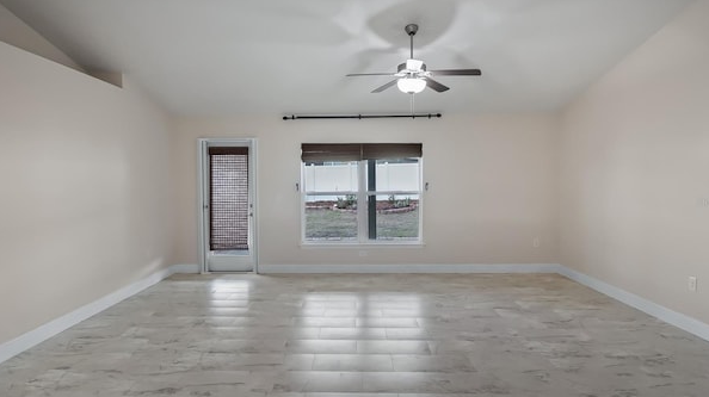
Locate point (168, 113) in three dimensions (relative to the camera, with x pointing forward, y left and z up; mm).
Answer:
(6073, 2767, 1264)

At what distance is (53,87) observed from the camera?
150 inches

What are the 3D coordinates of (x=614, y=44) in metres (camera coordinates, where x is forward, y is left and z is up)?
(4.29, -2.77, 1.64)

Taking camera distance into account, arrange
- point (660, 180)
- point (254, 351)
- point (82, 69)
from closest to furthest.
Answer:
point (254, 351) → point (660, 180) → point (82, 69)

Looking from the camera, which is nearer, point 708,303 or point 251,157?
point 708,303

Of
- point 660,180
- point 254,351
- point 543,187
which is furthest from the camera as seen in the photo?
point 543,187

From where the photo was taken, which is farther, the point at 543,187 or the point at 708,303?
the point at 543,187

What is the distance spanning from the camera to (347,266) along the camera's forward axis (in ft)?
20.4

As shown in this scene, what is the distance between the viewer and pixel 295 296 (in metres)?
4.88

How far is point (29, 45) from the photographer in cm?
416

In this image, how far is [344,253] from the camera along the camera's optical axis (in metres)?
6.26

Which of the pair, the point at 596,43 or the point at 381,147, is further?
the point at 381,147

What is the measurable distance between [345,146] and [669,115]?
3899 millimetres

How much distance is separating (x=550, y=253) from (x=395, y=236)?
2.38 m

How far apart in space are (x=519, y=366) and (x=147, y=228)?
188 inches

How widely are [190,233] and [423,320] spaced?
13.0 feet

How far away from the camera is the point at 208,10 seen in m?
3.88

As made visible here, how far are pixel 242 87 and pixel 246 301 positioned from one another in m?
2.75

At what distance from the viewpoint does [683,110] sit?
3.71 m

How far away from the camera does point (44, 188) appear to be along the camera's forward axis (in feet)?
12.0

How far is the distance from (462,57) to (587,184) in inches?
95.8

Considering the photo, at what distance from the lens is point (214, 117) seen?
620cm

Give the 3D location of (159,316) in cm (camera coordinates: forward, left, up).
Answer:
(419, 202, -122)
